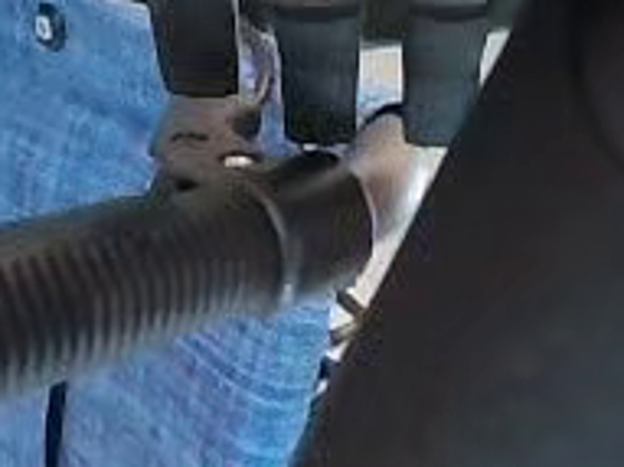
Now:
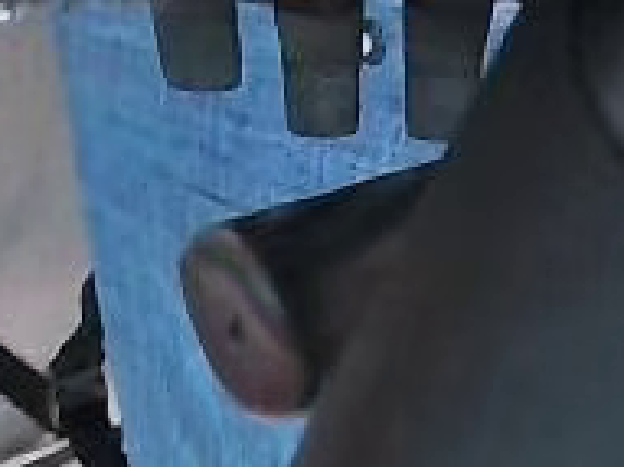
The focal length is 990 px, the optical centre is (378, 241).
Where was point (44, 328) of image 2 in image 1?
out of view
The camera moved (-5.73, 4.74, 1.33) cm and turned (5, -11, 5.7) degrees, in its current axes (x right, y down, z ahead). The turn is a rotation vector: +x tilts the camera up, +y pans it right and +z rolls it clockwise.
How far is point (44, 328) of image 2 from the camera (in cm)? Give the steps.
Match in image 1: out of view, so can't triangulate
Depth by eye ≈ 95.0 cm
